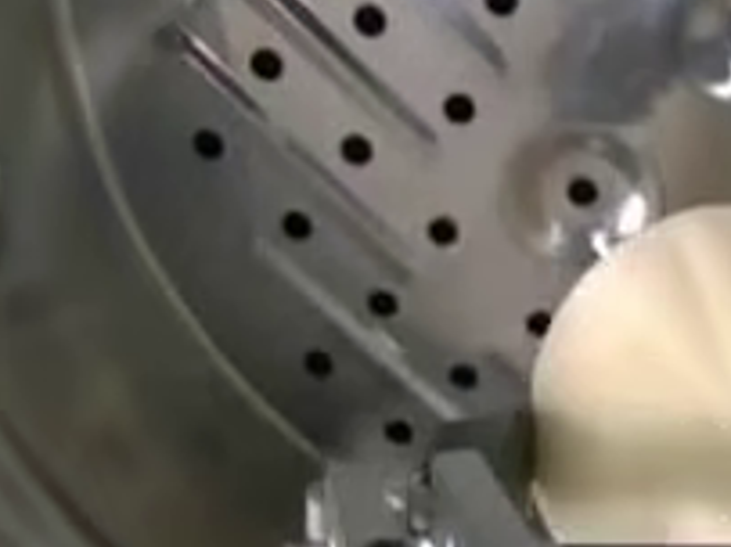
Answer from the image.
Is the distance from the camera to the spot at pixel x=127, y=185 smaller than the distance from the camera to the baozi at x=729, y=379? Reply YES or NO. NO
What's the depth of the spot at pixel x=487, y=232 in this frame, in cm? 25.3
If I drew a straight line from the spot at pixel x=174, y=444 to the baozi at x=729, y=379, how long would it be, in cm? 11.0
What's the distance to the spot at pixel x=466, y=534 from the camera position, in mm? 167
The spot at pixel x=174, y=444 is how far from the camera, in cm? 25.3
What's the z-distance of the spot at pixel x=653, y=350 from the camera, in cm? 22.2
